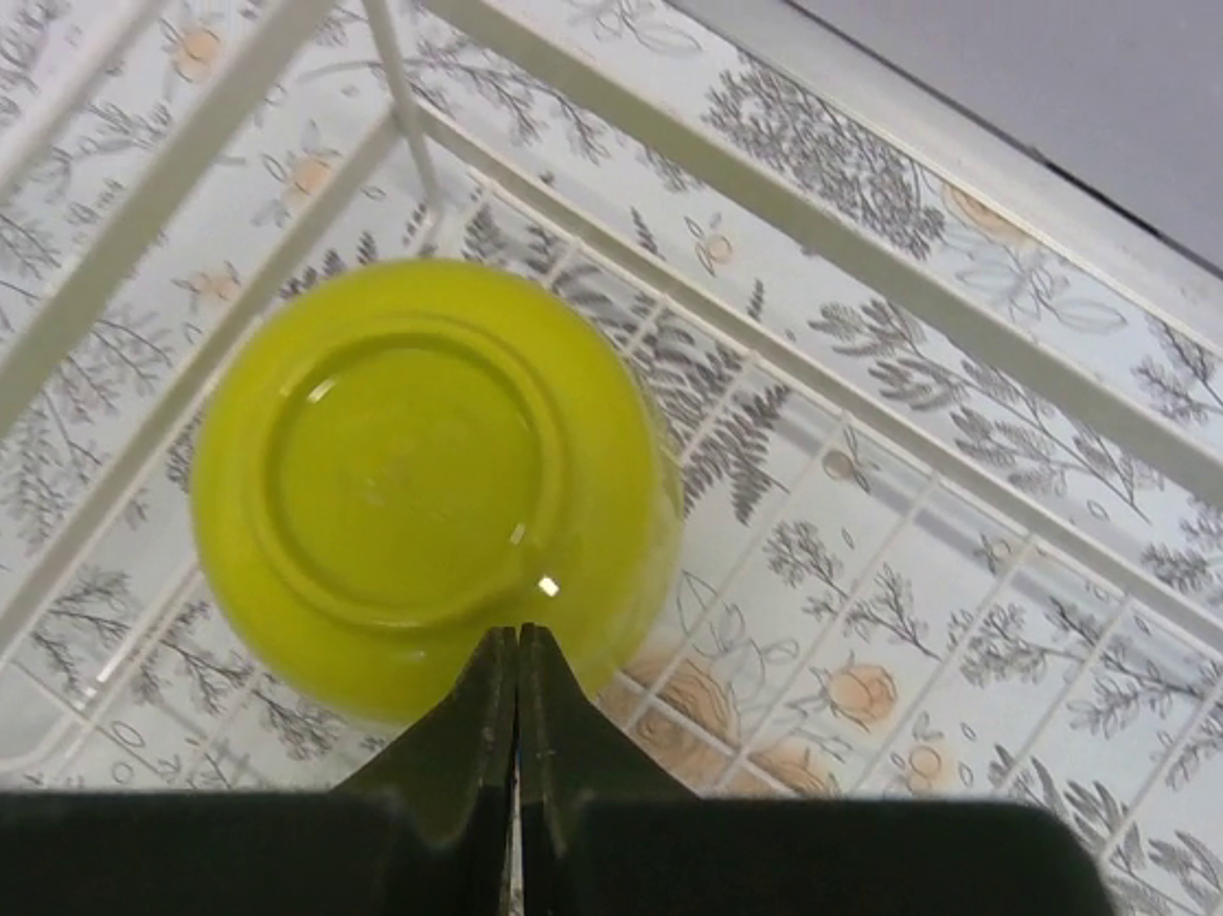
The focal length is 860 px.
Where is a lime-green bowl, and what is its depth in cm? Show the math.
Position in the image: (435, 465)
Opposite edges: (196, 527), (663, 446)
Apparent size = √((663 − 196)² + (527 − 446)²) = 474 px
True size ≈ 9.2 cm
Distance from the camera = focal length × true size / apparent size = 860 × 9.2 / 474 = 16.7 cm
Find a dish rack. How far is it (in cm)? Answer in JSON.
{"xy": [792, 443], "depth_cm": 25.1}
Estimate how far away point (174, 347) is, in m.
0.261
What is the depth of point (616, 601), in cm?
16.4
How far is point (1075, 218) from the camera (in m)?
0.257
